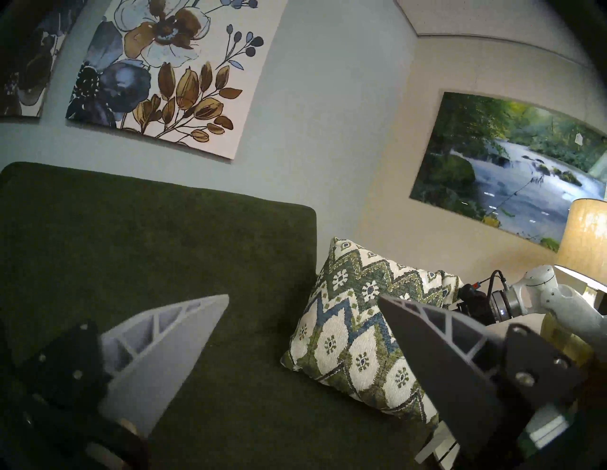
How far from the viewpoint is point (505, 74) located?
113.2 cm

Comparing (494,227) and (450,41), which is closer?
(494,227)

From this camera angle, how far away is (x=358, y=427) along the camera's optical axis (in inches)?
19.27

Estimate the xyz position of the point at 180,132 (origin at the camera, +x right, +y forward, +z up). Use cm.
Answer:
(-43.7, 76.8, 37.0)

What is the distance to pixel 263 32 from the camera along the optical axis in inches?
31.14

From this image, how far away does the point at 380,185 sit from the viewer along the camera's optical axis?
1755mm

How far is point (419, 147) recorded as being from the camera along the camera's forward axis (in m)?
1.560

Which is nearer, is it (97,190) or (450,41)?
(97,190)

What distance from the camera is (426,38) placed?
146.6 centimetres

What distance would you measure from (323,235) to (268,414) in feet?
4.138

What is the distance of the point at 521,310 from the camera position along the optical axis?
0.443m

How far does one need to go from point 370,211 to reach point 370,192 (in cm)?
14.9

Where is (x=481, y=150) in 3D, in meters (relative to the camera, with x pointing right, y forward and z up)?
(1.129, 1.292, 0.541)

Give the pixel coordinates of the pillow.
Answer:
(354,328)

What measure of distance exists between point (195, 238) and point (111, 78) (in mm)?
580

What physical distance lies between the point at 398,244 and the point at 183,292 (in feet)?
4.914

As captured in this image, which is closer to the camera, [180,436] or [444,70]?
[180,436]

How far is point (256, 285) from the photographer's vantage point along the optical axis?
707 millimetres
